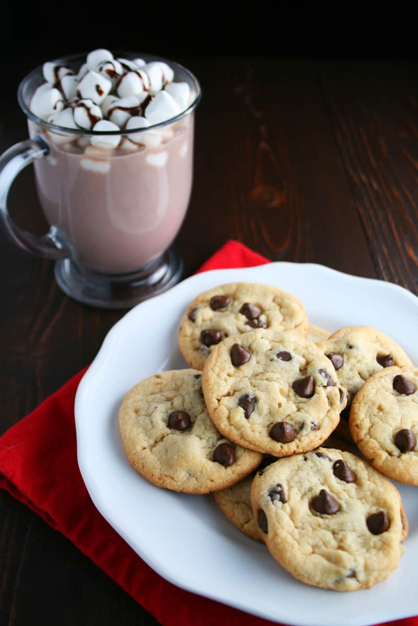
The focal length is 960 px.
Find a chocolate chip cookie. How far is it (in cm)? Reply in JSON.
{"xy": [330, 519], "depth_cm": 38.8}
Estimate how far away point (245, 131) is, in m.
0.683
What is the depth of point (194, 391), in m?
0.436
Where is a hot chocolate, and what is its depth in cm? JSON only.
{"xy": [115, 166], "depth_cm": 47.3}
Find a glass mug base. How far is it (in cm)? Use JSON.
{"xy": [119, 284], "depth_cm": 54.9}
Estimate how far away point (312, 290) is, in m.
0.498
